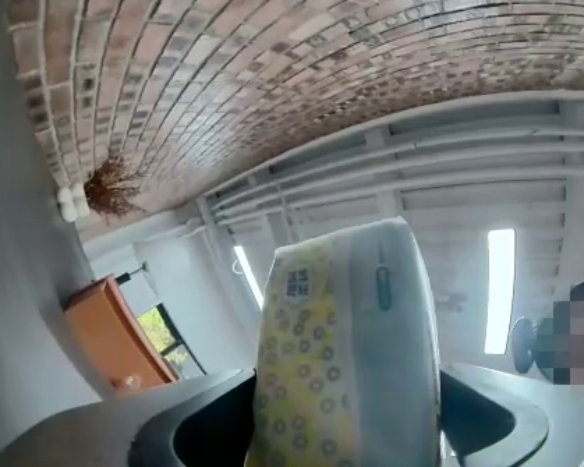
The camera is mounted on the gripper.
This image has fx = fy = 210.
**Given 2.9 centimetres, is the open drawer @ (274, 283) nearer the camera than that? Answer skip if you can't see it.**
skip

**Please tell me the depth of the tissue pack @ (337, 375) as seen from the camera. Measure in cm. A rough figure will do. Answer skip if you can't see it.**
7 centimetres.

